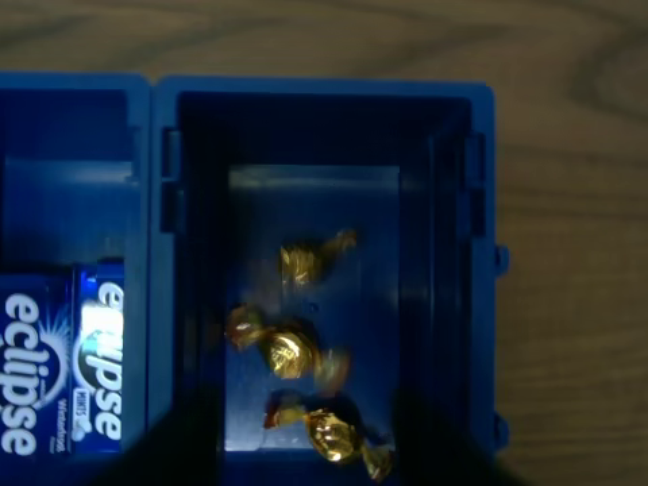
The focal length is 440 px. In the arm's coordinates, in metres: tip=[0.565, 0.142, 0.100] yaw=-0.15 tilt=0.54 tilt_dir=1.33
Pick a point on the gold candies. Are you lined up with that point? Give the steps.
Gold candies: pixel (289, 353)
Where the gripper would land: (300, 322)
Gap right in the picture ≈ -0.004 m
Gap up in the picture ≈ -0.013 m
Picture right, in the arm's axes = (cos(yaw), sin(yaw)) = (cos(-0.15), sin(-0.15)) = (0.989, -0.149)
Picture up, in the arm's axes = (-sin(yaw), cos(yaw)) = (0.149, 0.989)
Move = gap right × picture right + gap up × picture up = -0.004 × (0.989, -0.149) + (-0.013) × (0.149, 0.989) = (-0.006, -0.012) m
Target = tip + move = (0.565, 0.142) + (-0.006, -0.012) = (0.559, 0.130) m
Distance to move = √((-0.006)² + (-0.012)²) = 0.013 m
Lined up (within 0.02 m)? 0.013 < 0.02, so yes
